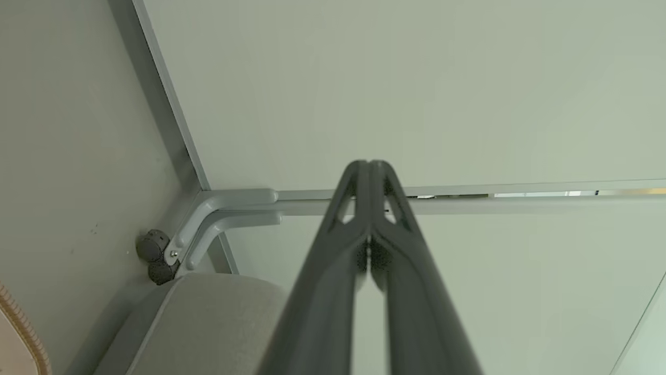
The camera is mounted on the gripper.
[INFO] the point at <468, 275> observed depth (centimetres): 104.4
[INFO] the point at <62, 230> observed depth (centimetres): 63.1
[INFO] the point at <321, 181> camera depth (centimetres): 90.0
[INFO] the point at <254, 245> vs the point at <62, 6> depth delta (centimetres): 44.1
[INFO] the point at <146, 53> range from camera (centimetres): 82.9
[INFO] the point at <498, 275> z distance from camera (centimetres): 103.1
[INFO] Distance (the point at <62, 6>, the point at <468, 275>) (centimetres): 104.0
